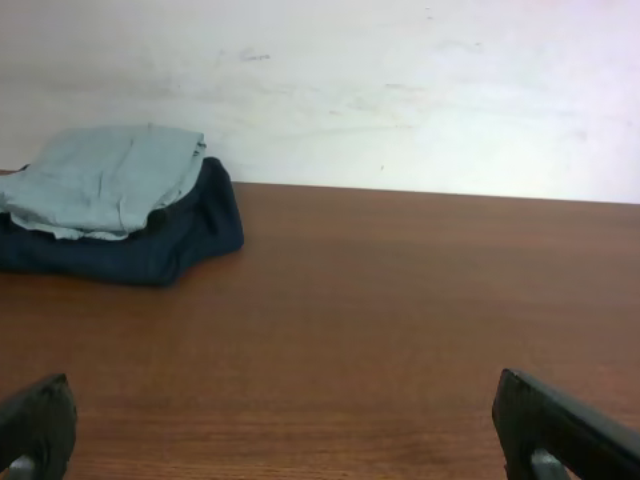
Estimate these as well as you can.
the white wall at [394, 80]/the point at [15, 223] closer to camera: the point at [15, 223]
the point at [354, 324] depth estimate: 14.7 inches
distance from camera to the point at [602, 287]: 18.2 inches
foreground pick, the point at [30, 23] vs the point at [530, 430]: the point at [530, 430]
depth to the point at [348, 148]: 23.9 inches
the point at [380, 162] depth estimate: 24.3 inches
